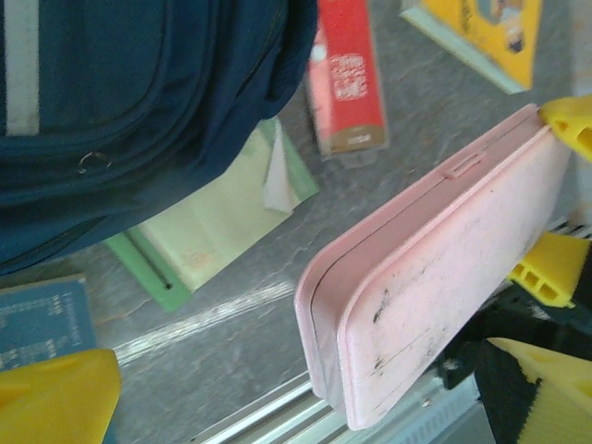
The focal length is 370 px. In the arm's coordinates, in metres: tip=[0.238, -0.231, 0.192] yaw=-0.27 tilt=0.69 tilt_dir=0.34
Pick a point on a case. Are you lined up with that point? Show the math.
Case: at (435, 277)
Spot straight below the gripper: (154, 263)
Offset right in the image ≈ 0.075 m
Offset up in the image ≈ 0.008 m (measured in the arm's xy plane; from this camera angle, the point appears below the landing spot)
Image right, in the arm's axes = (cos(yaw), sin(yaw)) = (cos(-0.27), sin(-0.27)) = (0.964, -0.267)
Image up, in the arm's axes = (-sin(yaw), cos(yaw)) = (0.267, 0.964)
Move = offset right × image right + offset up × image up = 0.075 × (0.964, -0.267) + 0.008 × (0.267, 0.964) = (0.074, -0.012) m
Target = tip + move = (0.238, -0.231) + (0.074, -0.012) = (0.312, -0.243) m
Distance to move = √(0.074² + (-0.012)²) = 0.075 m
Lined up (within 0.02 m)? 0.075 ≥ 0.02, so no
